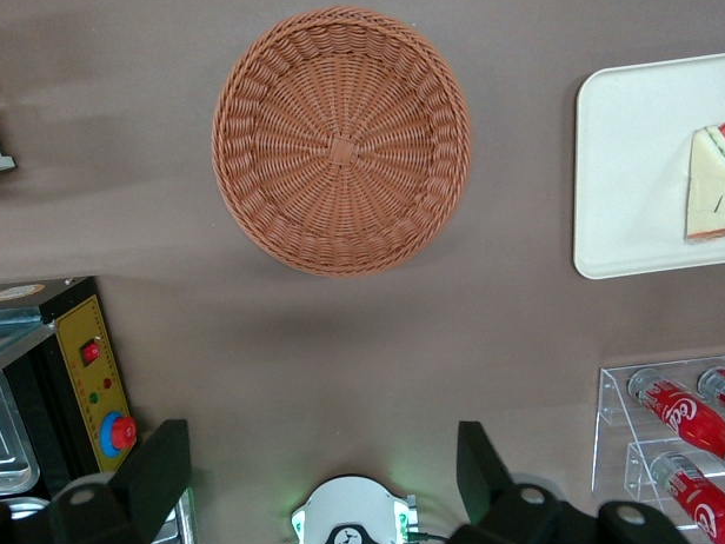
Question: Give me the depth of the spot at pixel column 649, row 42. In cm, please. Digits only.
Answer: 54.8

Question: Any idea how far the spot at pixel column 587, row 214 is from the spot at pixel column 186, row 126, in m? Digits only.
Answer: 0.524

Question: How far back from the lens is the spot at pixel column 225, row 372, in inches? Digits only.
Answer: 25.7

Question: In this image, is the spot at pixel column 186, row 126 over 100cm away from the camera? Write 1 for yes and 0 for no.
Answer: 0

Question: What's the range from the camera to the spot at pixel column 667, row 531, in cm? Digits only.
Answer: 9.0

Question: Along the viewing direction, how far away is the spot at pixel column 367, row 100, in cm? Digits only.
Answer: 54.4

